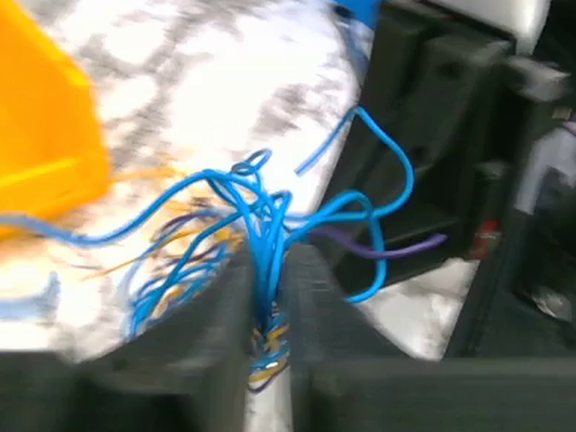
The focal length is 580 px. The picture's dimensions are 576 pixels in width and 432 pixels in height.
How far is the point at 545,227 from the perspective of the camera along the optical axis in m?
0.513

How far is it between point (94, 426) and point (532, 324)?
0.451 metres

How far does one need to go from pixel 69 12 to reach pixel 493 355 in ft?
1.387

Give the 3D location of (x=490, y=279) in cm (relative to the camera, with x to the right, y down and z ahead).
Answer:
(16.0, 5.0, 45.8)

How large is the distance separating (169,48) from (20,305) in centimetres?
26.6

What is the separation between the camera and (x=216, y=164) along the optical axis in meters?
0.427

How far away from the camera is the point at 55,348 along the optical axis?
0.303m

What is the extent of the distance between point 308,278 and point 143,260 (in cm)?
25.0

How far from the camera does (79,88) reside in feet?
1.031

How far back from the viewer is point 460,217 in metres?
0.238

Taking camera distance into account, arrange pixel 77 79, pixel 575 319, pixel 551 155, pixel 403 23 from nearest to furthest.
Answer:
pixel 403 23 → pixel 77 79 → pixel 575 319 → pixel 551 155

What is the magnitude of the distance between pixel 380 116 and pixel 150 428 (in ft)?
0.622

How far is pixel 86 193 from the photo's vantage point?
0.331m

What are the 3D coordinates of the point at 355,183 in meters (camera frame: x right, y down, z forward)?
(0.026, -0.013, 0.227)

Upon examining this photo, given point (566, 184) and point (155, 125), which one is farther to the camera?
point (566, 184)

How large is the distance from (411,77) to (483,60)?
0.032 m

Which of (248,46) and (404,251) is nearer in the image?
(404,251)

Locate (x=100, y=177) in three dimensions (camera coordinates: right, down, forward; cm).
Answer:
(-10.7, -2.2, 33.4)

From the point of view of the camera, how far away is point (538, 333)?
43.8 cm

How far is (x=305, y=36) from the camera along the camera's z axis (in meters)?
0.584

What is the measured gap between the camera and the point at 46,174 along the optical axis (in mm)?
313

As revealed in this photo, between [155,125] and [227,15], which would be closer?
[155,125]

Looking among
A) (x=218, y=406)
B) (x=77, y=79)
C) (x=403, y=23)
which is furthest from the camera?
(x=77, y=79)
